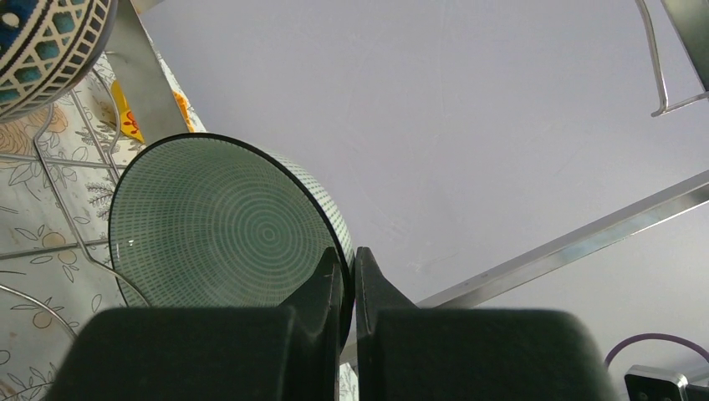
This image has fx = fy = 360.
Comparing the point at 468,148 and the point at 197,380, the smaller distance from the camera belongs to the point at 197,380.
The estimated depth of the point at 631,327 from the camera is 62 cm.
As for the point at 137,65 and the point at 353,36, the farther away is the point at 353,36.
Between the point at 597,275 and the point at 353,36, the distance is 53 cm.
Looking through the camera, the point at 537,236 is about 55 cm away.
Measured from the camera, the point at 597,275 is 58 cm away.
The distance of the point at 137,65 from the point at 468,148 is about 41 cm.
